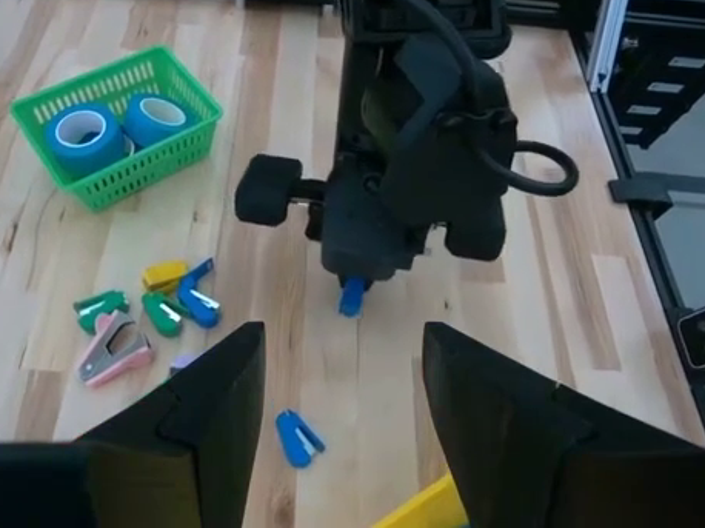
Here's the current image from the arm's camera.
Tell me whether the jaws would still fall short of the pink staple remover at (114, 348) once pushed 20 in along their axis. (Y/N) N.
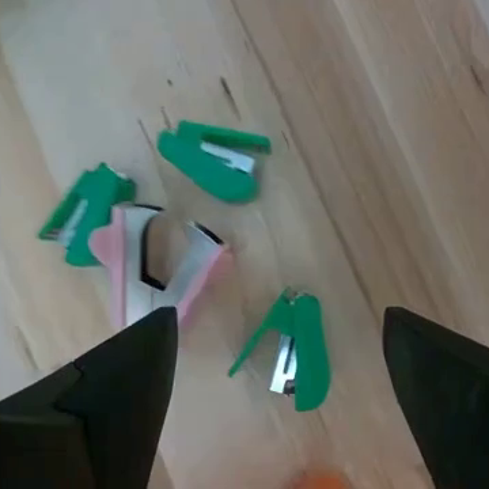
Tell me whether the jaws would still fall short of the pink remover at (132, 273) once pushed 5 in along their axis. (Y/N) N.
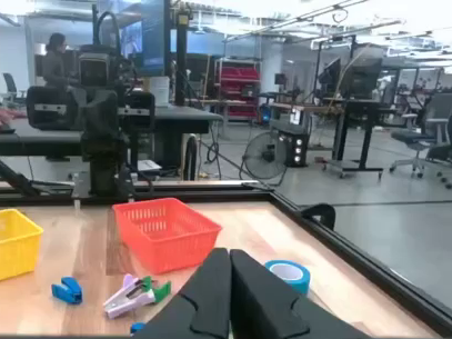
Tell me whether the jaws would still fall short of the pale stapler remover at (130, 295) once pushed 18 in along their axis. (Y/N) N.
